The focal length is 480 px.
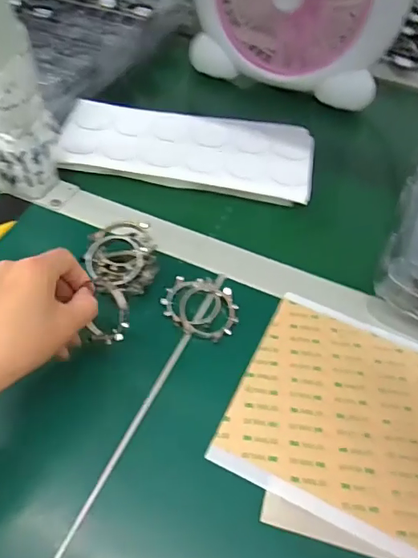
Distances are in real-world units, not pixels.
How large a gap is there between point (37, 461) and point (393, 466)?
0.285m

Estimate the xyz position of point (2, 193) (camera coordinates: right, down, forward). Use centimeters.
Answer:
(-21.8, -9.0, 51.0)

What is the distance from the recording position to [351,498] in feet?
1.070

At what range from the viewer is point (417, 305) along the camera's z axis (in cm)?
39.9

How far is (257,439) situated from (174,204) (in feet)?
0.914

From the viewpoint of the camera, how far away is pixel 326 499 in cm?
32.5

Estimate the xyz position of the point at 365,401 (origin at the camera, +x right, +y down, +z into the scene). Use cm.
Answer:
(12.2, 9.6, 37.3)

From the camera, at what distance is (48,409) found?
1.348 ft

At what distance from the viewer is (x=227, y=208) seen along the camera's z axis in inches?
20.65

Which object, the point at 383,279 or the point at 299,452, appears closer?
the point at 299,452

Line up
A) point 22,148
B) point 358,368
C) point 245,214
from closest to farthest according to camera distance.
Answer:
1. point 358,368
2. point 22,148
3. point 245,214

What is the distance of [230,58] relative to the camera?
681 millimetres

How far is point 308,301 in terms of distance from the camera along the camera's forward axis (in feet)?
1.413

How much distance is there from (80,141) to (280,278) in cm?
28.6

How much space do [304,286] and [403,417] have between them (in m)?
0.138

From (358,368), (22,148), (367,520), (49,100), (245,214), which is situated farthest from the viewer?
(49,100)

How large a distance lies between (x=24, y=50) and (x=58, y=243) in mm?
174

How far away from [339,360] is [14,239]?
12.94 inches

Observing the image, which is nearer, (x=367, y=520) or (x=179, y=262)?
(x=367, y=520)

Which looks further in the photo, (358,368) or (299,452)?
(358,368)

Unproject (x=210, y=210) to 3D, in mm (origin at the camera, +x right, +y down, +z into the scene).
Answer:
(2, -75, 524)

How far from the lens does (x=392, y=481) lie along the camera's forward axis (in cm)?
33.4

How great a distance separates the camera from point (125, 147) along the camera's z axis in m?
0.553
